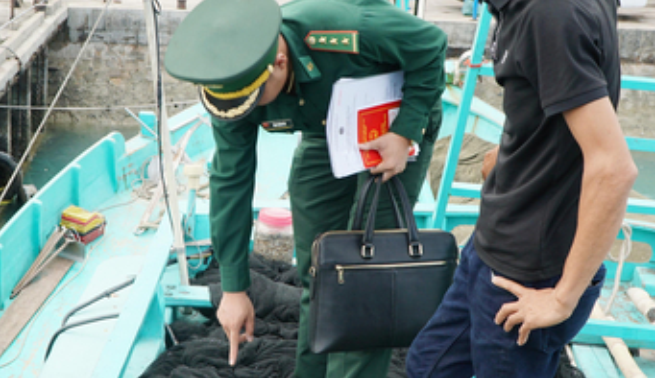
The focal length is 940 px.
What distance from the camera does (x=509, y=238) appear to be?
2.04 m

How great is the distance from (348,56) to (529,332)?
3.27ft

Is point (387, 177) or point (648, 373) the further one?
point (648, 373)

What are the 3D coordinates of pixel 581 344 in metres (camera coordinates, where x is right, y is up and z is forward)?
(1.04, -0.65, 4.06)

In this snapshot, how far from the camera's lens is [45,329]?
5393 mm

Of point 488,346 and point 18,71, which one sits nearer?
point 488,346

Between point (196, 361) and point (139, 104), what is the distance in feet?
45.1

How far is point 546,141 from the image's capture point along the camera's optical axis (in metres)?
1.95

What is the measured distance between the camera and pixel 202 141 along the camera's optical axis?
8.81 meters

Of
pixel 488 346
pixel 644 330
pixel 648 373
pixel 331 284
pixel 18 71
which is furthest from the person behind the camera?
pixel 18 71

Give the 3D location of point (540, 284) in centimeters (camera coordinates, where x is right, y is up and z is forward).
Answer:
(44, -20, 203)

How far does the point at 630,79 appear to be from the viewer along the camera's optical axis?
3.12 metres

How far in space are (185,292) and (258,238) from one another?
73 cm

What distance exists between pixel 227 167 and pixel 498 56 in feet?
3.17

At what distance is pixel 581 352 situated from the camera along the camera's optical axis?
399 centimetres

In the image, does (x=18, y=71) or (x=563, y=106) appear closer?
(x=563, y=106)

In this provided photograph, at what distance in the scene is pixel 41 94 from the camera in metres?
16.4

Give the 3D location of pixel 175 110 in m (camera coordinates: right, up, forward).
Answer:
(-2.78, 1.44, 17.03)

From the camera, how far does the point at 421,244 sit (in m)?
2.60

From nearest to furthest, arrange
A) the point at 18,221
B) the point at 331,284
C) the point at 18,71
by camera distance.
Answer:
the point at 331,284, the point at 18,221, the point at 18,71

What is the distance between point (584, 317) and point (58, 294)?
172 inches

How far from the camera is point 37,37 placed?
14447 mm

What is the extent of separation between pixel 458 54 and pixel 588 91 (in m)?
15.1
